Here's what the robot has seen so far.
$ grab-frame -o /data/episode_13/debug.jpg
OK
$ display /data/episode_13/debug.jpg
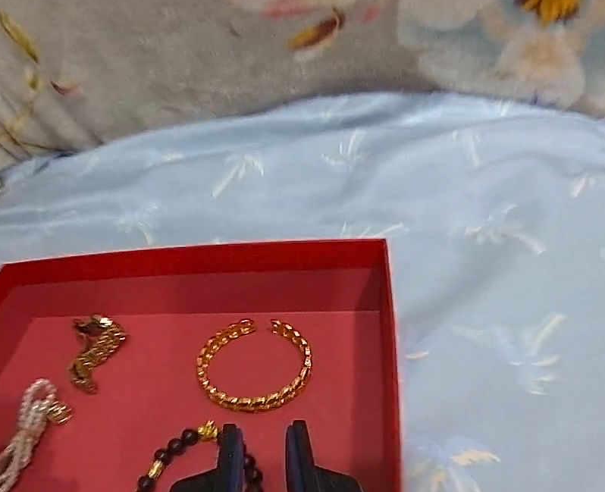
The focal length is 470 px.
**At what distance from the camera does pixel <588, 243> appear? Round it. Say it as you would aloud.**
Twenty-six centimetres

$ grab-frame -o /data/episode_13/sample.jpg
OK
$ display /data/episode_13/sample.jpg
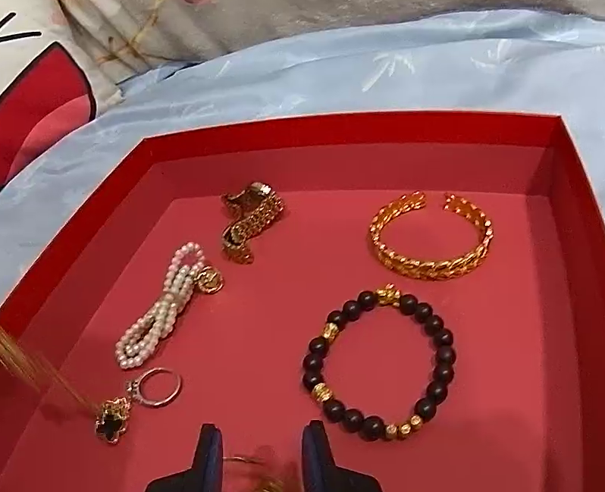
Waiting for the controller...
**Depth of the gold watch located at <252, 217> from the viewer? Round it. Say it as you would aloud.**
Twenty-five centimetres

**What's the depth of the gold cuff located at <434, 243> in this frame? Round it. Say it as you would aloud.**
Twenty-two centimetres

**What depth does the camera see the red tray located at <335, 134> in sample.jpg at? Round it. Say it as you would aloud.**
Twenty-five centimetres

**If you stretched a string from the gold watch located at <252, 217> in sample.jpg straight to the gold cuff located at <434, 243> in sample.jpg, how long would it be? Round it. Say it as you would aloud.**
Ten centimetres

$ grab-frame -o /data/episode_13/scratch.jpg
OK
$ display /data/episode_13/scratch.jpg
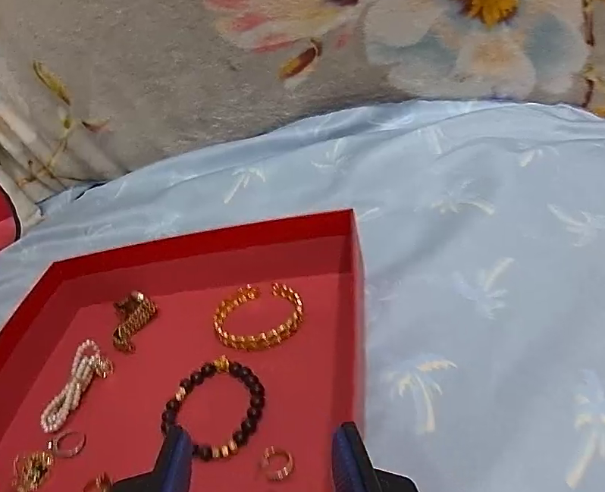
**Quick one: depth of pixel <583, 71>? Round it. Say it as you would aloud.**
Forty centimetres

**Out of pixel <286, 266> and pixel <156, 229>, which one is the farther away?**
Pixel <156, 229>

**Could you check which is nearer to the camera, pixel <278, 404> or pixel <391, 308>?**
Pixel <278, 404>

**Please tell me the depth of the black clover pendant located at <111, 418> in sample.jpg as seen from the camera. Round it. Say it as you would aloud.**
Eighteen centimetres

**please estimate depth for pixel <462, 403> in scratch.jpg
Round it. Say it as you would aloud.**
Twenty-two centimetres

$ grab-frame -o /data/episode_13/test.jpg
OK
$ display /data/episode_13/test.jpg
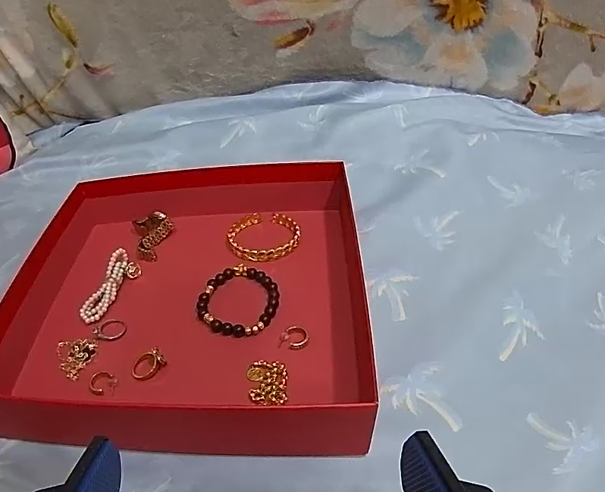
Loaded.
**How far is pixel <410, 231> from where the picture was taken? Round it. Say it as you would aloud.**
Thirty-nine centimetres

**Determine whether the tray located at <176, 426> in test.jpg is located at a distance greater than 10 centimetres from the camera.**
Yep

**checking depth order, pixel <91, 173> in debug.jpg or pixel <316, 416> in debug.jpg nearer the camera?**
Pixel <316, 416> in debug.jpg

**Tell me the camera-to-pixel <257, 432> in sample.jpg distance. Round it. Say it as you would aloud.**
Sixteen centimetres

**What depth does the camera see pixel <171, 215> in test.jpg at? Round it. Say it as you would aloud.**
Forty-two centimetres

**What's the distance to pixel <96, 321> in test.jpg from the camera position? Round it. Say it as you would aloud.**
Thirty-two centimetres

